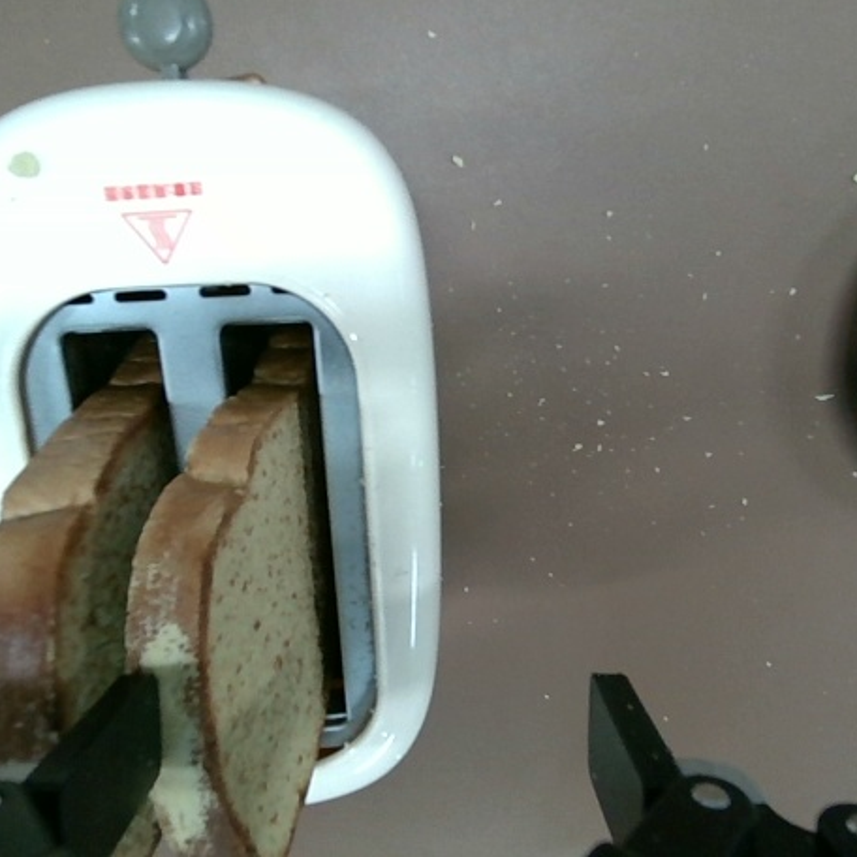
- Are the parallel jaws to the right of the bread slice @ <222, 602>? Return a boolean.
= True
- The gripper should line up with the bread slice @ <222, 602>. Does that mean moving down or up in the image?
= up
